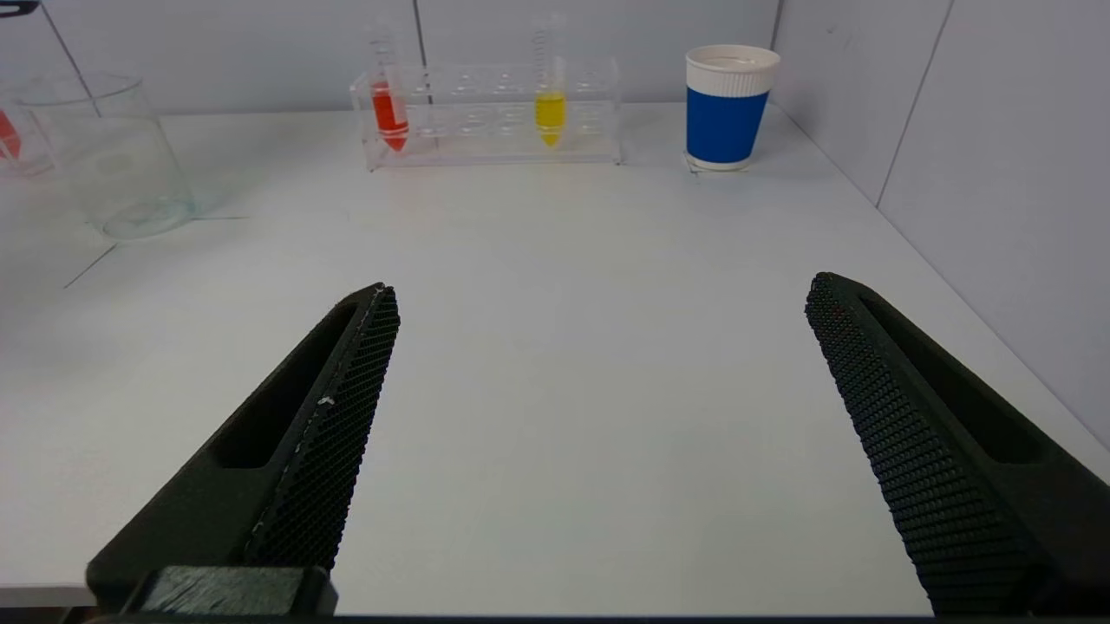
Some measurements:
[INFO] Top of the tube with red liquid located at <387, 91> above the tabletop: 7.9 cm
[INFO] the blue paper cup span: 10.7 cm
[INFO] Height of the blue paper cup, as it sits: 9.0 cm
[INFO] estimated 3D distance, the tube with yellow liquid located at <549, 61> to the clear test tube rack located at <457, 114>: 11.8 cm
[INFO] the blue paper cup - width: 6.3 cm
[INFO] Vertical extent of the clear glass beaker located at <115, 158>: 10.1 cm
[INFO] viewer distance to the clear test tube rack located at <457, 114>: 63.3 cm
